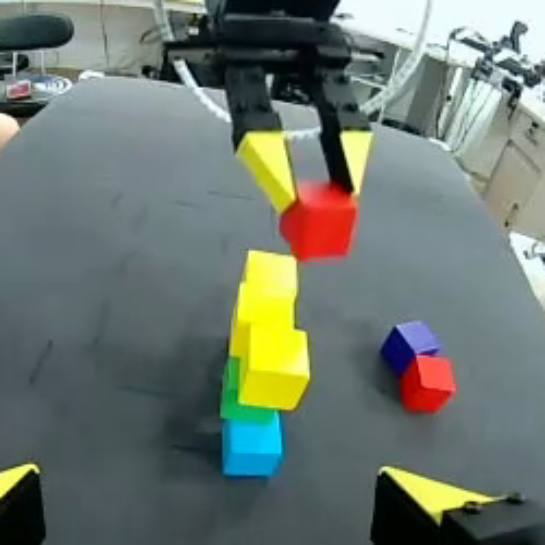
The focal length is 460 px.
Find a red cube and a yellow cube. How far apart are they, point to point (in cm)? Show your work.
Red cube: pixel (319, 221), depth ~ 22.1 cm
Yellow cube: pixel (275, 373), depth ~ 21.7 cm
Offset across the image ~ 7.8 cm
Depth offset = 22.1 - 21.7 = 0.4 cm
Total distance = sqrt(offset across the image**2 + depth offset**2) = sqrt(7.8**2 + 0.4**2) = 7.8 cm
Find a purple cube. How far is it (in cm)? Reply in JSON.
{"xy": [410, 338], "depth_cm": 32.9}
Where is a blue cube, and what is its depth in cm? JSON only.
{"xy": [251, 443], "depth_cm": 25.1}
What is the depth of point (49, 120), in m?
0.593
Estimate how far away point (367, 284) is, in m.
0.418
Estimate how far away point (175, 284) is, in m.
0.382
